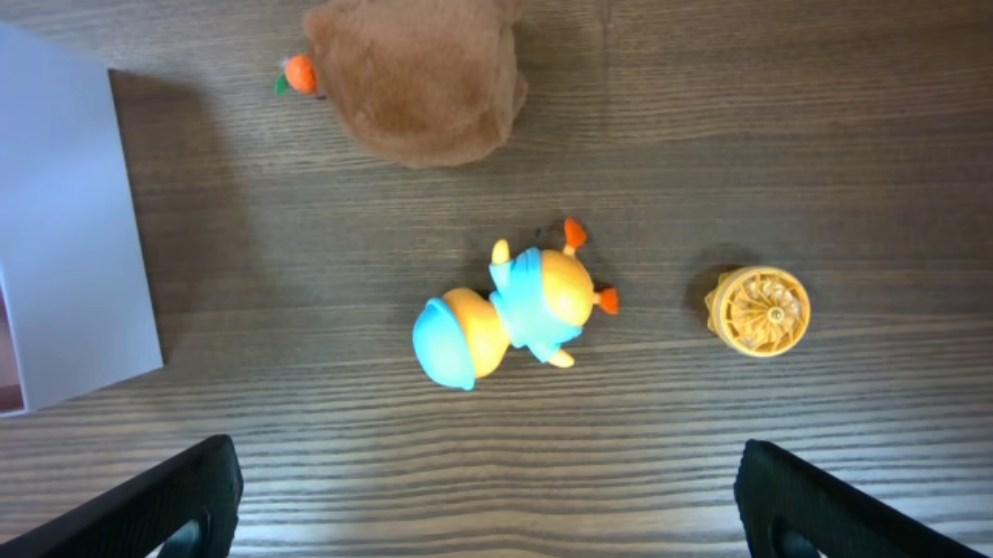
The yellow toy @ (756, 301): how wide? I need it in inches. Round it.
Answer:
Looks like 2 in.
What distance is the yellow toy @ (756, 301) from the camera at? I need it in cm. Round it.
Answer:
I'd say 28 cm.
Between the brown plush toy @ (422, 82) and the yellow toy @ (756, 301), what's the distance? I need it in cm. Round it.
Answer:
It comes to 21 cm.
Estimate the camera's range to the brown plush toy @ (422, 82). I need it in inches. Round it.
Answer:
The brown plush toy @ (422, 82) sits about 9 in away.
